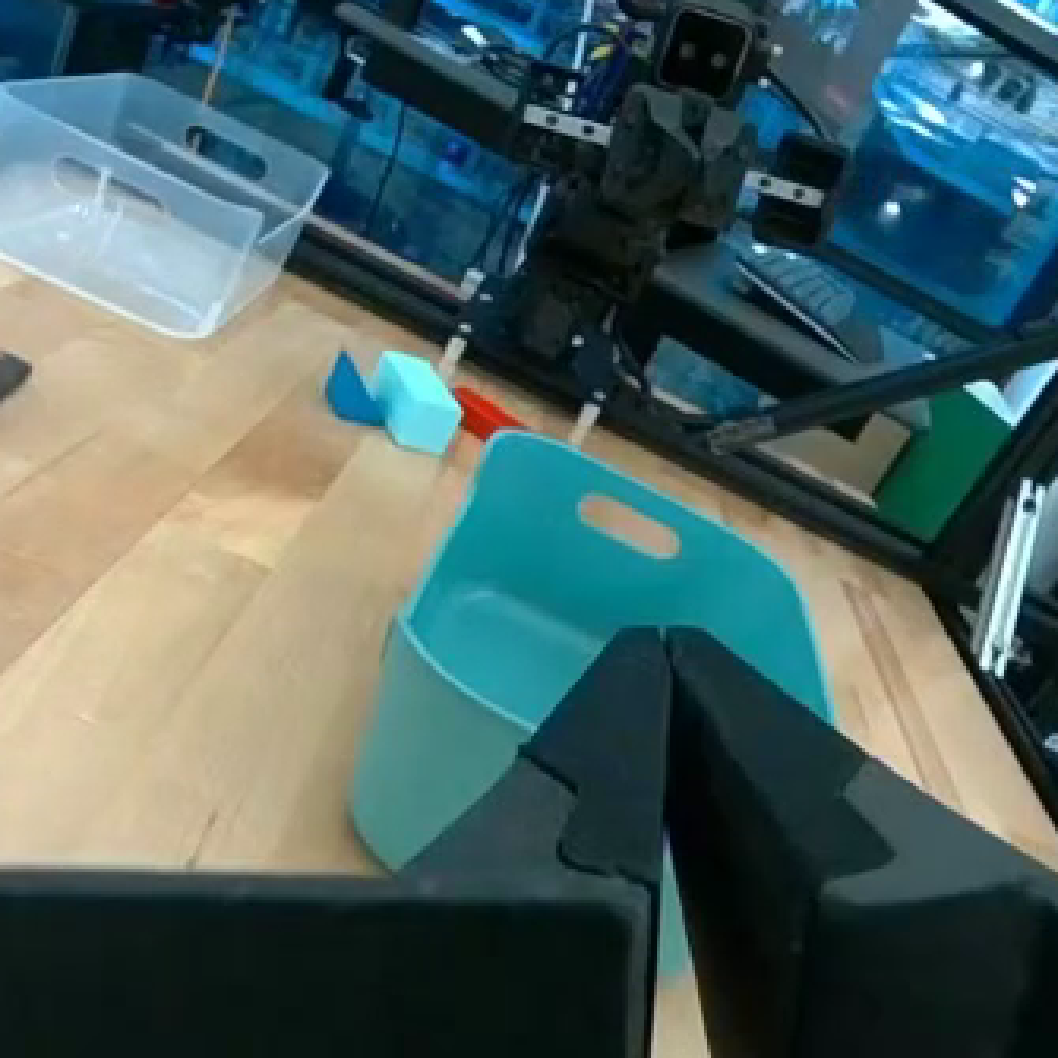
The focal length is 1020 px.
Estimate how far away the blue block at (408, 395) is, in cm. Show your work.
Physical size ≈ 6.7 cm
Edges: (380, 356), (444, 446)
Apparent size = √((444 − 380)² + (446 − 356)²) = 110 px
Depth = focal length × physical size / apparent size = 1020 × 6.7 / 110 = 62.1 cm
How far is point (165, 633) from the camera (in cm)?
35.5
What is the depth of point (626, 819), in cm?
6.6
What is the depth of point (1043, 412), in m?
0.76
